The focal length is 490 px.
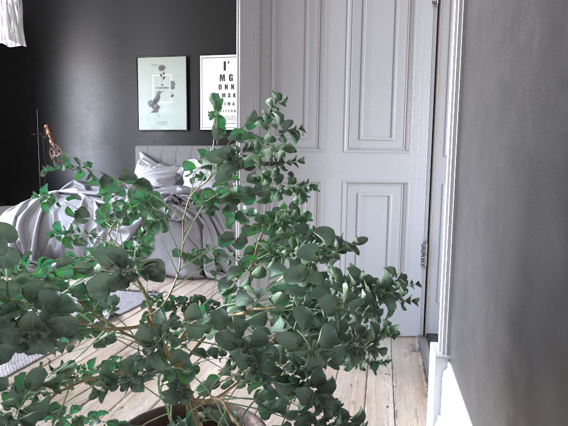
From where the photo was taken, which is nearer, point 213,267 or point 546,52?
point 546,52

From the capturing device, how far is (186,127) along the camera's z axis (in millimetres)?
7218

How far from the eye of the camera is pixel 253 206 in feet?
8.93

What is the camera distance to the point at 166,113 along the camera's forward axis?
7257 mm

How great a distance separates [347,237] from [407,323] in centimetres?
62

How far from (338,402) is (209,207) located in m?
0.55

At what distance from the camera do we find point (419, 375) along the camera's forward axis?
2.33m

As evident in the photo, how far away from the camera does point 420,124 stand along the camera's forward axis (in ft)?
8.97

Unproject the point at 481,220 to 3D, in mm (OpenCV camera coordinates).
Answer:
(483, -6, 1202)

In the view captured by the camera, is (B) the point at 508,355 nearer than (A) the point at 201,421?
Yes

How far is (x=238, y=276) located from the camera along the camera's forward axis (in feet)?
3.59

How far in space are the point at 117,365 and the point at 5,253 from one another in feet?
1.85

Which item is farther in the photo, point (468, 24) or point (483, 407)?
point (468, 24)

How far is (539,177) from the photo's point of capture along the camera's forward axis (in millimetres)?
770

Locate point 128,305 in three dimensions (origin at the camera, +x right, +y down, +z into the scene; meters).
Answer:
(-1.08, 0.58, 3.41)

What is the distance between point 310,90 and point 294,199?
1650 mm

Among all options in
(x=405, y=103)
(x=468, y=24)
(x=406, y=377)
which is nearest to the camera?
(x=468, y=24)

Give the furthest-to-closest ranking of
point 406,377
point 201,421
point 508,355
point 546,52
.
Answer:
point 406,377
point 201,421
point 508,355
point 546,52

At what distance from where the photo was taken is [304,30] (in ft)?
8.73

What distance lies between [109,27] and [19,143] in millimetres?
2359

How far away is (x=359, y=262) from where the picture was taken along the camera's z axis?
282 cm

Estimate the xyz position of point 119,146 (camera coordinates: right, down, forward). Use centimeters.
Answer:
(-251, -116, 751)

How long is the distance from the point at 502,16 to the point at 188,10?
22.4ft
